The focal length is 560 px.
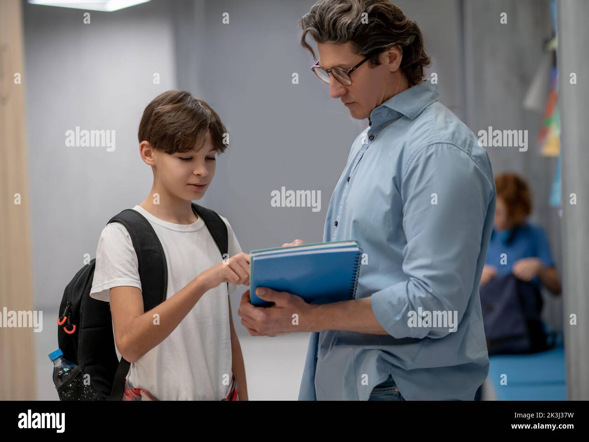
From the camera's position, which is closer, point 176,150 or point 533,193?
point 176,150

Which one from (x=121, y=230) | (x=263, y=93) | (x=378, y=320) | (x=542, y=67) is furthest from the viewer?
(x=542, y=67)

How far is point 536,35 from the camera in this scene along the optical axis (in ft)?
9.11

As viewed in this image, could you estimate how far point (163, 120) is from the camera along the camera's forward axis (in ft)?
5.76

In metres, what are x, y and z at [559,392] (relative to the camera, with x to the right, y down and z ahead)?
(1.29, 0.84, 2.72)

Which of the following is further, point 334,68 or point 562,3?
point 562,3

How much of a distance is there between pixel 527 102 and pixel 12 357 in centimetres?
279

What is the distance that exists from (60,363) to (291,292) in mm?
834

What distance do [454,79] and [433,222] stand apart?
130 centimetres

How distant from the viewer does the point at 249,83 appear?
7.43 ft

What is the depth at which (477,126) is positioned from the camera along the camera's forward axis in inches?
112

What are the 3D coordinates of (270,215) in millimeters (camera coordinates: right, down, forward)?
(-98, -23, 2256)

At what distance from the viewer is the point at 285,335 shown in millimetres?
2287

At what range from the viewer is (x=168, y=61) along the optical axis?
2265mm

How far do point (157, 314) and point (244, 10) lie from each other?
4.45ft

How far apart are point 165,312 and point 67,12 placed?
4.75 feet

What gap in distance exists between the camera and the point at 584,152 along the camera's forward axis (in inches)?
99.4

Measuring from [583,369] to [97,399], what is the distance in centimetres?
208

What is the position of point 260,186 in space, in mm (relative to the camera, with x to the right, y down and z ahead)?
(-136, -140, 2266)

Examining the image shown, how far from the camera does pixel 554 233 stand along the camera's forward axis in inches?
119

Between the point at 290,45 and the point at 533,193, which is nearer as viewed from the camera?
the point at 290,45

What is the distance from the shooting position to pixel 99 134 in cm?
225

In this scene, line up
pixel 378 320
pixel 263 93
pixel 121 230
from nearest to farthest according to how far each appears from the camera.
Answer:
pixel 378 320
pixel 121 230
pixel 263 93
